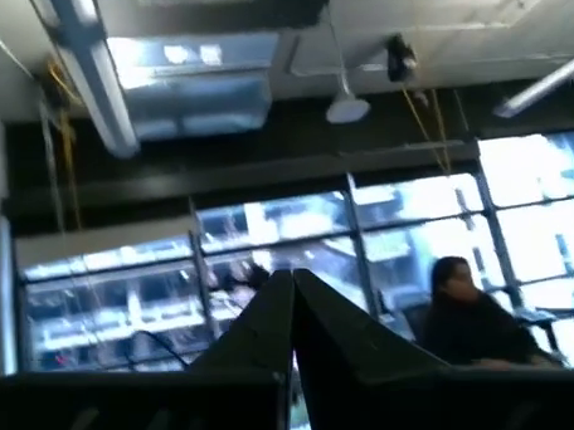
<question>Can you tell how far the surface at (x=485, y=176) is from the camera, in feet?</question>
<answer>12.3 feet</answer>
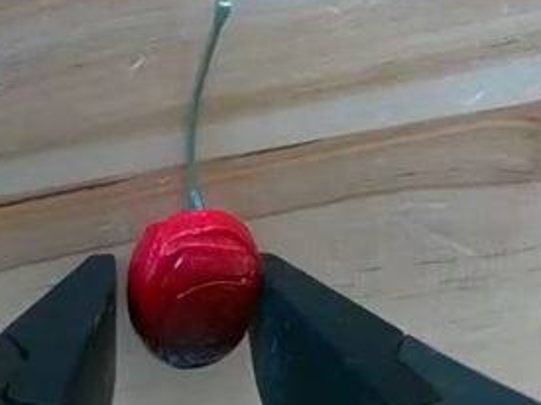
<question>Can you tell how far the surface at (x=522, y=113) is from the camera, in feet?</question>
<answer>0.4 feet</answer>
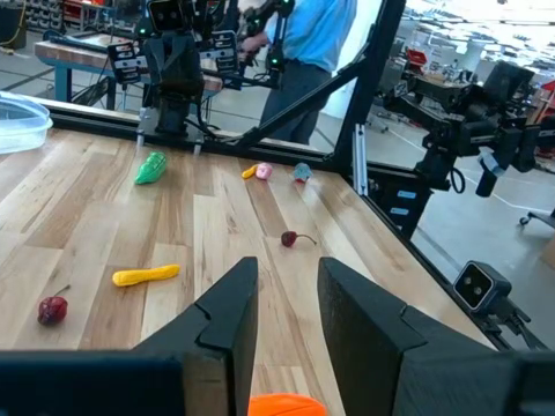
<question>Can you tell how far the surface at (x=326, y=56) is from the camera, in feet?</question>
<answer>5.3 feet</answer>
